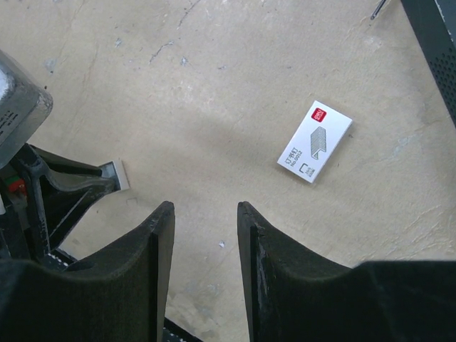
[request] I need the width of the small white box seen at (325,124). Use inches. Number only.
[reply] 1.2
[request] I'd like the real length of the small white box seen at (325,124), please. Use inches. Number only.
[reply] 2.1
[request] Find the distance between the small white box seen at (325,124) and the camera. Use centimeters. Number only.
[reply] 22.5
